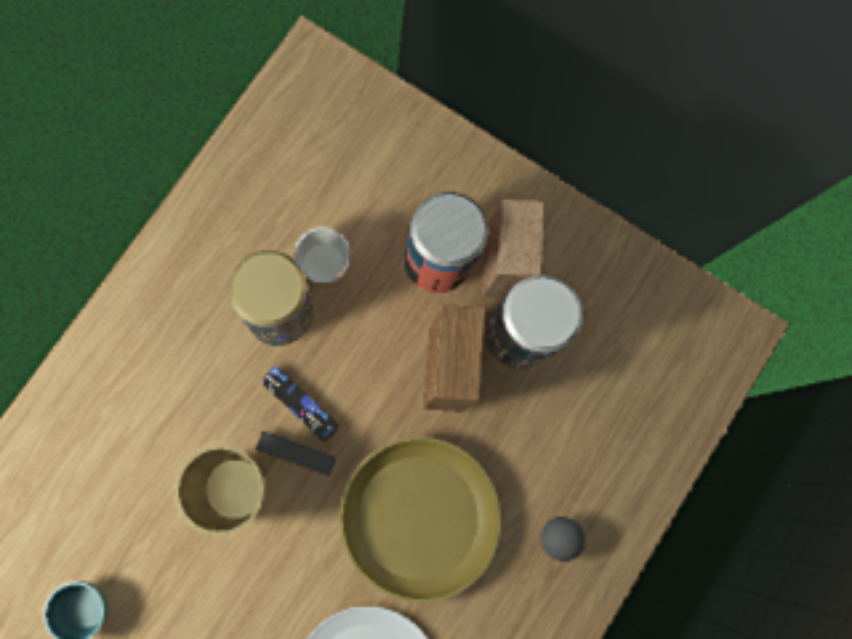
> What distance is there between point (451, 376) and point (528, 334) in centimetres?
7.5
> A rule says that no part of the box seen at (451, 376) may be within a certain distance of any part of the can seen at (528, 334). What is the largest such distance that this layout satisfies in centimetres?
1.7
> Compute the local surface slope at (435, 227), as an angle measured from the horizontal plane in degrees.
0
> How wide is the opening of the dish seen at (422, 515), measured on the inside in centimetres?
14.0
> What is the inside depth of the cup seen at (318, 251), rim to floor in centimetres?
3.6
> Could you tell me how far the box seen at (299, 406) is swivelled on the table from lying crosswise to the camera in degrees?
42
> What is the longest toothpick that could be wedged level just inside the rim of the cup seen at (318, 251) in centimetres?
4.9
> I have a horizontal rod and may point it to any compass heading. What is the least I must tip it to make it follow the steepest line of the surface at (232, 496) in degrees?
0
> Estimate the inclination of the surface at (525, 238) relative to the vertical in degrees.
90
